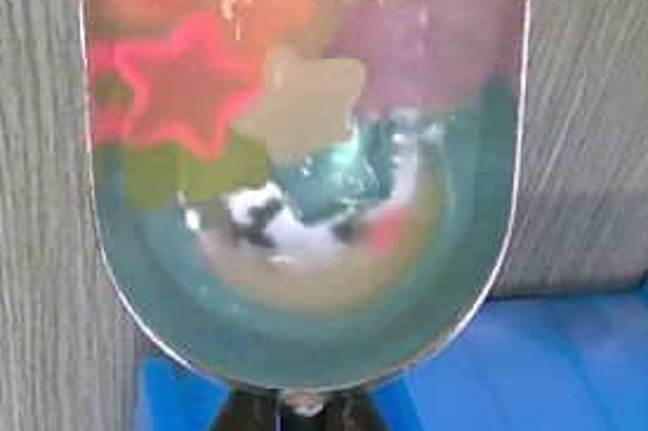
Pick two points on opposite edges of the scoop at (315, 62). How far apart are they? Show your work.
Actual size: about 5.6 cm
Opposite edges: (86, 62), (524, 62)
Size in pixels = 524 - 86 = 438 px
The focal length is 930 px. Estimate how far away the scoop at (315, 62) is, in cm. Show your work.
Depth = focal length * actual size / size in pixels = 930 * 5.6 / 438 = 11.9 cm
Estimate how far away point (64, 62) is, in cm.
21.6
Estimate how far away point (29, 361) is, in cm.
29.2
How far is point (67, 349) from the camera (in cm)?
29.2
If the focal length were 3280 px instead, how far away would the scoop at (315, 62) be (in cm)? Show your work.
Depth = focal length * actual size / size in pixels = 3280 * 5.6 / 438 = 41.9 cm
